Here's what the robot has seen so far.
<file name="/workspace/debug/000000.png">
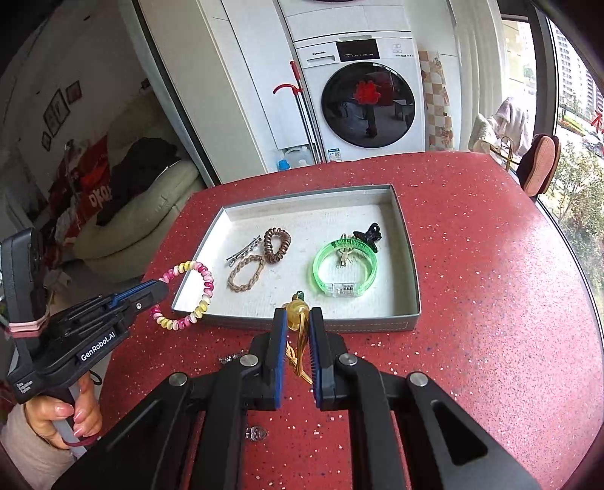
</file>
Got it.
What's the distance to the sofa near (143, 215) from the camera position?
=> 0.86 m.
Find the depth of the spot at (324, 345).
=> 0.08 m.
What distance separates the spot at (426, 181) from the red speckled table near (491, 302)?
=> 0.24 m.
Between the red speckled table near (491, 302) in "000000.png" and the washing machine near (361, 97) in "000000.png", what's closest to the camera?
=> The red speckled table.
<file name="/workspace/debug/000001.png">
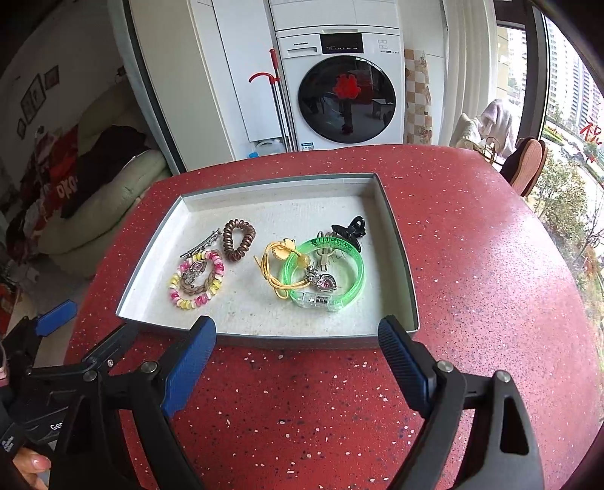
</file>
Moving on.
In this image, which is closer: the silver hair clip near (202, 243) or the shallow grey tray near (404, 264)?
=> The shallow grey tray.
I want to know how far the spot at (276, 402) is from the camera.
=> 0.16 m.
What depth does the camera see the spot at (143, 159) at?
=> 0.84 m.
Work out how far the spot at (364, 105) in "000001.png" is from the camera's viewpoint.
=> 0.95 m.
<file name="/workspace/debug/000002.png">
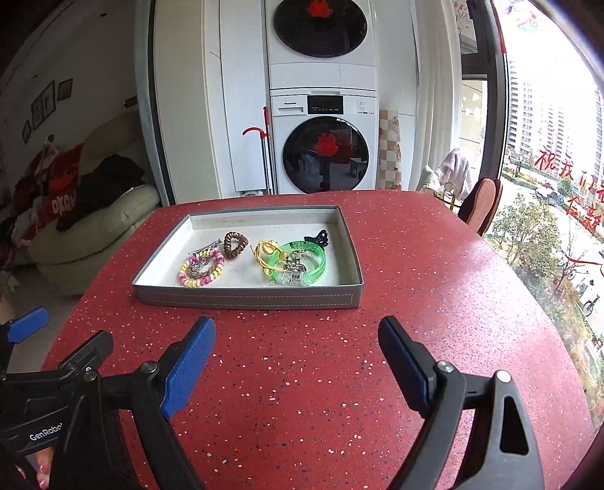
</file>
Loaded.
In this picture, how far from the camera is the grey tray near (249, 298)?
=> 0.25 m.
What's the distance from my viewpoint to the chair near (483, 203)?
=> 0.62 m.
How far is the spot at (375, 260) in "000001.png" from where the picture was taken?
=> 0.22 m.
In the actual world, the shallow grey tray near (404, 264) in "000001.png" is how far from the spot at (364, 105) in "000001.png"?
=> 1.11 m.
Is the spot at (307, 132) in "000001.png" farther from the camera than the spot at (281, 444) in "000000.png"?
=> Yes.
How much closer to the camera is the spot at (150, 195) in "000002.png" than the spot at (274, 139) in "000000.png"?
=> 0.23 m.
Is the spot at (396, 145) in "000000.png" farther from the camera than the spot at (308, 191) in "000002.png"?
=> No.
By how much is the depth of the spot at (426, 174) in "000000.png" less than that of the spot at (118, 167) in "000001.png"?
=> 0.48 m.
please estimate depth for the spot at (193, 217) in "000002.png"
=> 0.42 m.
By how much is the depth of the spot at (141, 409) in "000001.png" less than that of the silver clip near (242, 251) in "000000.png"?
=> 0.29 m.
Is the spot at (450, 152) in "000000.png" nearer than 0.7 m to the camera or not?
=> Yes.
